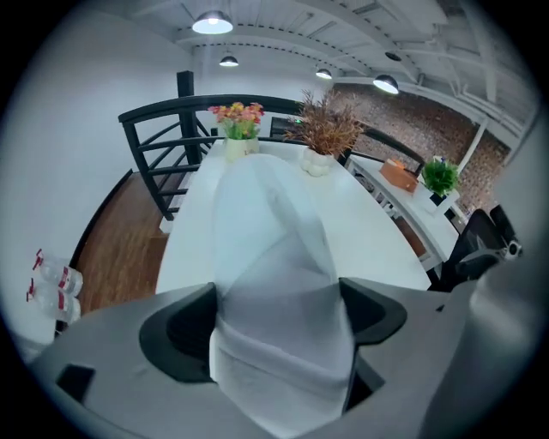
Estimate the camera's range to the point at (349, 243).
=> 27.3 cm
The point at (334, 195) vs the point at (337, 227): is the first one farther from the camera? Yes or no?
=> yes
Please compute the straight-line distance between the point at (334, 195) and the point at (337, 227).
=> 13.6 cm
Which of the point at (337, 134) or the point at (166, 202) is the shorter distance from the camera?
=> the point at (337, 134)
